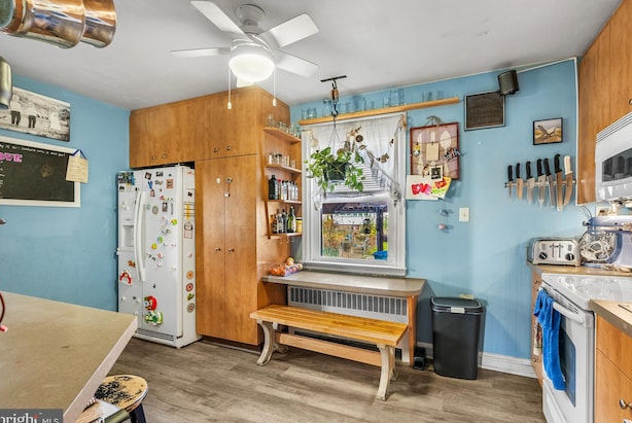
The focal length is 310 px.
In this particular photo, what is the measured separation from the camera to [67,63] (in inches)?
101

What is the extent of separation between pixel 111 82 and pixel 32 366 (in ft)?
9.27

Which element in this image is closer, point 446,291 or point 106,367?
point 106,367

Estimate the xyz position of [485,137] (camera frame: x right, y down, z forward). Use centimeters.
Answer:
(148, -65, 268)

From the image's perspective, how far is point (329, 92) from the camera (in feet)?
10.3

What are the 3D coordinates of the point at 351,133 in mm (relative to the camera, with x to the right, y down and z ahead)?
(371, -813, 3210)

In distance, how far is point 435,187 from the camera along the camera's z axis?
9.23 feet

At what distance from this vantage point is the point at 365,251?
3167 mm

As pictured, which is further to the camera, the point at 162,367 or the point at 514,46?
the point at 162,367

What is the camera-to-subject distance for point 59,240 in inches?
120

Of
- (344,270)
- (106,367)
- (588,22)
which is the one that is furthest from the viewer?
(344,270)

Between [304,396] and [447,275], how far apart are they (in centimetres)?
159

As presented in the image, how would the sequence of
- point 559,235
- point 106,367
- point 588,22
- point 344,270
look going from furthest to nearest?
1. point 344,270
2. point 559,235
3. point 588,22
4. point 106,367

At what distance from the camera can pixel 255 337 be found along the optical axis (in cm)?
295

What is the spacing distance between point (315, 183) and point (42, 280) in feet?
9.01

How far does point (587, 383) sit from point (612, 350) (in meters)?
0.28

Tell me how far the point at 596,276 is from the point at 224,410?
2.56 metres

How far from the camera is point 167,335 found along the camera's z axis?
10.3ft

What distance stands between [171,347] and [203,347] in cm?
32

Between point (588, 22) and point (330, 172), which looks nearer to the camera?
point (588, 22)

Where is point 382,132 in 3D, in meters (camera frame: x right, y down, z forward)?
(0.66, -0.79, 3.08)

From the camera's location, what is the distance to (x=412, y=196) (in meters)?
2.92

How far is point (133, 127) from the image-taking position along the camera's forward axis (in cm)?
365
